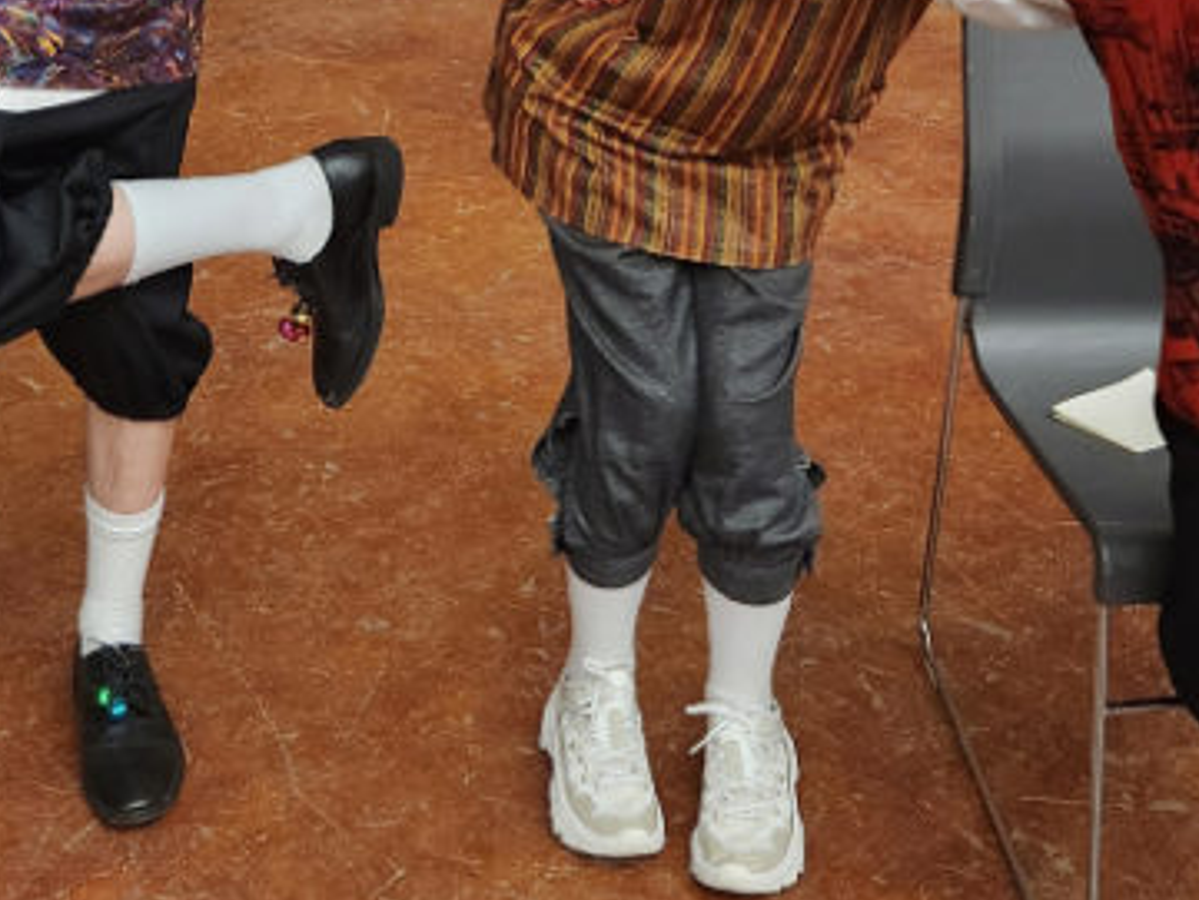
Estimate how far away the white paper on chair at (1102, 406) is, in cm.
222.7
